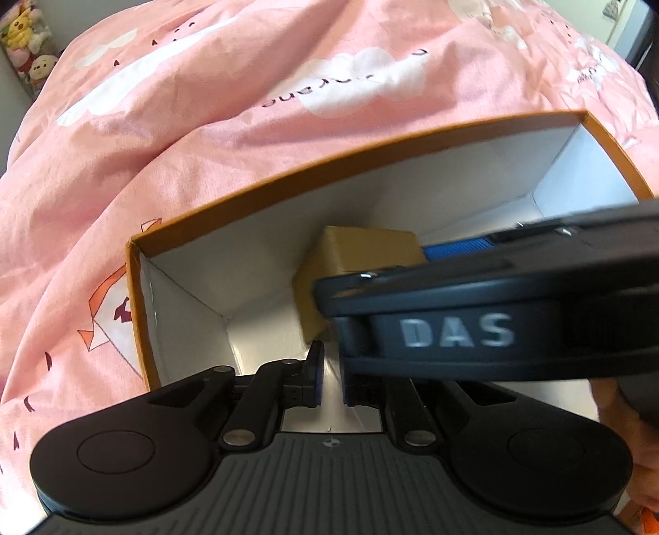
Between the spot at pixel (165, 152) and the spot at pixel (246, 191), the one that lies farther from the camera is the spot at pixel (165, 152).
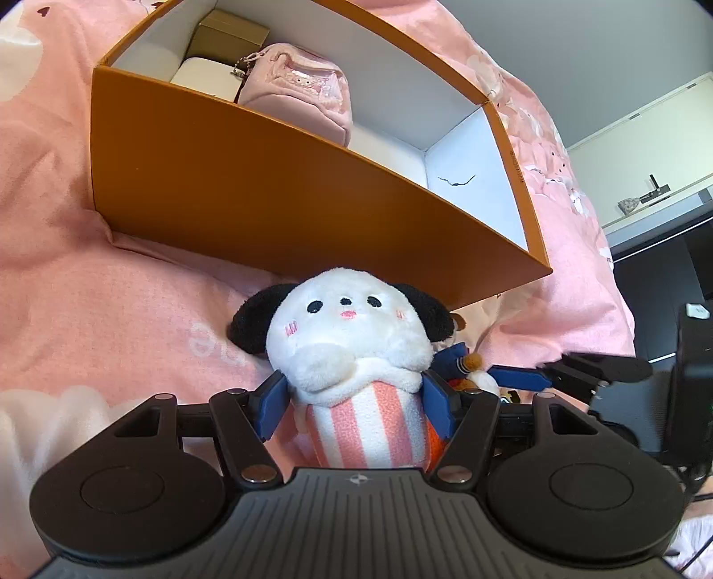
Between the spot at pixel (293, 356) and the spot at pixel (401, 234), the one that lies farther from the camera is the spot at pixel (401, 234).
